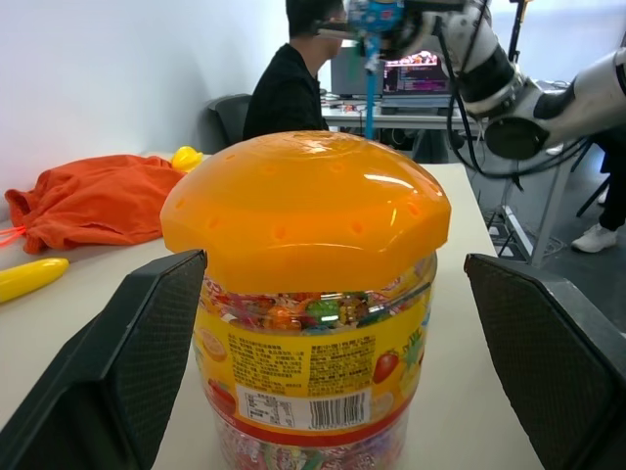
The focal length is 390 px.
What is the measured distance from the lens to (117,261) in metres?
0.506

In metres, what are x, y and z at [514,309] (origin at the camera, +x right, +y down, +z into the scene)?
(0.042, 0.015, 0.079)

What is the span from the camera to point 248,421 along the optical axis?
6.90 inches

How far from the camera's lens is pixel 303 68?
1346 millimetres

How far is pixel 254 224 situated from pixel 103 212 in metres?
0.523

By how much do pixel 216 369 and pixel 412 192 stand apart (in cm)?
11.4

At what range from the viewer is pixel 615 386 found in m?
0.055

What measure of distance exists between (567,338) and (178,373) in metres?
0.073

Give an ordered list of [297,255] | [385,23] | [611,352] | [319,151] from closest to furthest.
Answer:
[611,352] < [297,255] < [319,151] < [385,23]

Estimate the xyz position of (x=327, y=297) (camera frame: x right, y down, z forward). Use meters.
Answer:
(0.006, 0.022, 0.140)

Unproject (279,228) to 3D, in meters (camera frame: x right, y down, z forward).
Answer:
(-0.010, -0.003, 0.130)

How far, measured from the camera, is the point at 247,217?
13.5 centimetres

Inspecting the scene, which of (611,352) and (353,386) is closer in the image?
(611,352)

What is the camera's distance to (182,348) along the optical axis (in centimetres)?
8.3

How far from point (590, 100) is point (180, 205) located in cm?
39.4

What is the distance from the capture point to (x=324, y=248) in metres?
0.127

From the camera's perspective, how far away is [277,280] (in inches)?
5.14

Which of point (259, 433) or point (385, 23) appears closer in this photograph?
point (259, 433)

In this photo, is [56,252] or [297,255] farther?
[56,252]

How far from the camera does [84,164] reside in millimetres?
735

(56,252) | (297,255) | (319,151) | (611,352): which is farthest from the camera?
(56,252)

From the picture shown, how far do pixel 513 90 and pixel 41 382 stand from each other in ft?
1.515

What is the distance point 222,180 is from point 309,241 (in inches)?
1.97
